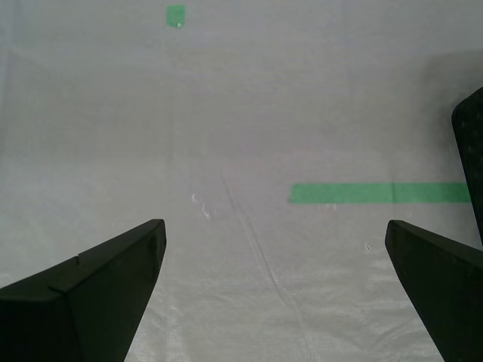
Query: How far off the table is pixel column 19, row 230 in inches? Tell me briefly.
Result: It's 0.0 in up.
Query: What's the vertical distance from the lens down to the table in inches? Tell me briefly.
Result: The camera is at 10.7 in.
